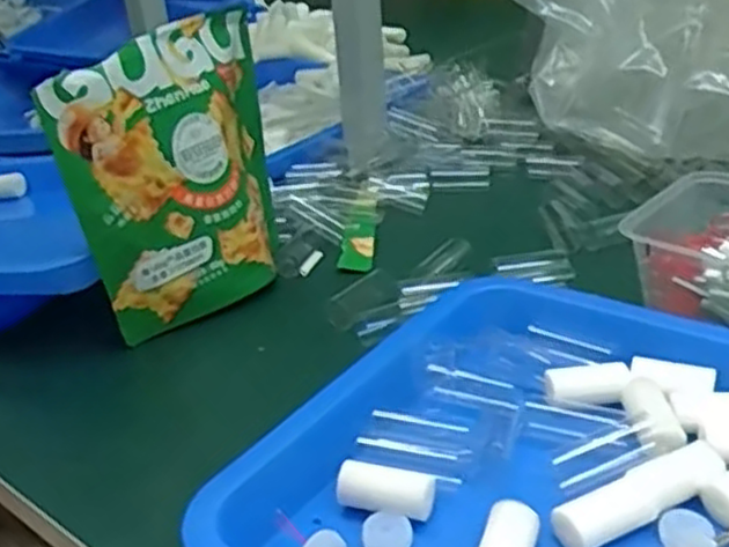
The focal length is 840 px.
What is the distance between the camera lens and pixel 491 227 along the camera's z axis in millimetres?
680

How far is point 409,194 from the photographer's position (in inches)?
27.39

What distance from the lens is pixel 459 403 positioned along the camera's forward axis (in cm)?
41.8

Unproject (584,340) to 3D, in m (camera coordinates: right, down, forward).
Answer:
(0.119, 0.036, 0.454)

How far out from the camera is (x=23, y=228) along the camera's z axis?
2.455 ft

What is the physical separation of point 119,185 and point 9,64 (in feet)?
2.16

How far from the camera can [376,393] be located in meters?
0.41

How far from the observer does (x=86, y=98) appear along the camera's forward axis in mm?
462

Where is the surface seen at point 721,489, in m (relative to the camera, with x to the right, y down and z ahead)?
(0.149, 0.090, 0.351)

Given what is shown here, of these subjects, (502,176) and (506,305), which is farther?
(502,176)

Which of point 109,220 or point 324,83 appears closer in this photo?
point 109,220

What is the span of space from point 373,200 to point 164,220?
0.750 ft

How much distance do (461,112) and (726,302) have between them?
15.62 inches

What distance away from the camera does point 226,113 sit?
544 millimetres

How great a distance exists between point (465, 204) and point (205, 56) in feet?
0.83

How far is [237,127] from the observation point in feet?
1.86

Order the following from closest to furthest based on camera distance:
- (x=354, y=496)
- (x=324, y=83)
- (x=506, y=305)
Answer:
1. (x=354, y=496)
2. (x=506, y=305)
3. (x=324, y=83)

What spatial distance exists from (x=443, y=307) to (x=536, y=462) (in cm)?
11.2

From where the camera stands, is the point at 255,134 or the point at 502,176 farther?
the point at 502,176

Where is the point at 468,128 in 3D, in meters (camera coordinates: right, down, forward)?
(0.097, -0.135, 0.784)

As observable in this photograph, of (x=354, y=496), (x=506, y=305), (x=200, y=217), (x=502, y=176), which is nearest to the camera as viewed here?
(x=354, y=496)

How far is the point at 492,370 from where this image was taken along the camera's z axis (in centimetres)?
43.5

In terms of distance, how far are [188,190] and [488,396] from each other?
0.731 ft
